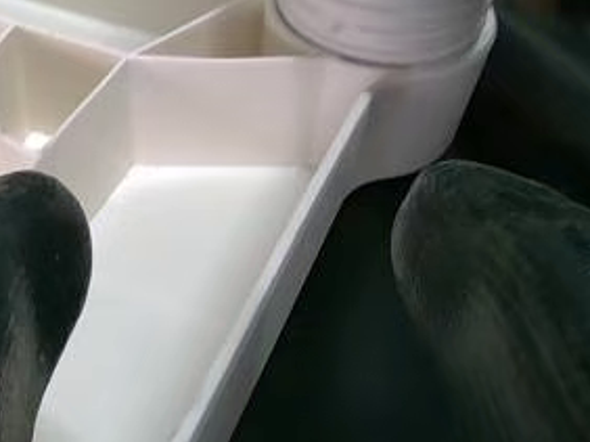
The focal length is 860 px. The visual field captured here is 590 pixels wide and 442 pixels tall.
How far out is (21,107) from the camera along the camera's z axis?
21.7 centimetres

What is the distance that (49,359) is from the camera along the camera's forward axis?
85mm

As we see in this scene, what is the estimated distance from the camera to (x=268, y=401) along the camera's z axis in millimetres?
190

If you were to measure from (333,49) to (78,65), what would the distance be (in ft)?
0.216

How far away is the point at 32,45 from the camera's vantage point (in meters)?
0.213

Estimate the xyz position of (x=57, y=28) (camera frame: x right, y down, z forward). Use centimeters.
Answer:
(-7.6, -6.2, 26.2)

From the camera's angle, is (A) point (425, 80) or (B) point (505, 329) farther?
(A) point (425, 80)

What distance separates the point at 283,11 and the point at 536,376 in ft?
0.544

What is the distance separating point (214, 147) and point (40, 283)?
0.482 feet

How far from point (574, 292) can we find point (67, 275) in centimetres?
4.9

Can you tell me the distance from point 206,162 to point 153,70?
0.096 feet

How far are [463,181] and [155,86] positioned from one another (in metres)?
0.133

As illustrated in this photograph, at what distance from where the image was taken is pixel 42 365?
8.2 cm

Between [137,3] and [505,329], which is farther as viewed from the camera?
[137,3]

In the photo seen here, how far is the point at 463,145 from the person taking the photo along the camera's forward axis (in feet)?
0.862

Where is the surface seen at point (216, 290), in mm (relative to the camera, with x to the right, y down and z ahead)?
(-19, 16, 198)

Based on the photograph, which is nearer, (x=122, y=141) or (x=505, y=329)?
(x=505, y=329)

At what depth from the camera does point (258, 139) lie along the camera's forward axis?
0.225m

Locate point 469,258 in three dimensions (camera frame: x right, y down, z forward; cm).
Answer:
(1.7, 0.4, 8.7)

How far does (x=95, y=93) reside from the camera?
7.78 inches

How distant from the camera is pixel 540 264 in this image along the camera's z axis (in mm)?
78
